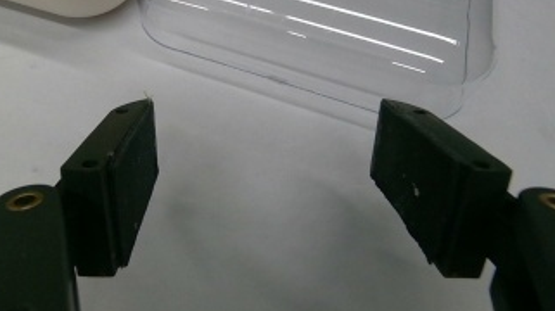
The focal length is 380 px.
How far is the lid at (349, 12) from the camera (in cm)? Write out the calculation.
Actual span ≈ 14.7 cm
Opposite edges: (142, 8), (489, 15)
Span in the image = √((489 - 142)² + (15 - 8)²) = 347 px
Distance from the camera = focal length · actual span / span in the image = 380 · 14.7 / 347 = 16.1 cm
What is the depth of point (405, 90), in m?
0.136
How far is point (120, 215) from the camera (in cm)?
7.1
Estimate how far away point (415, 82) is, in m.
0.137
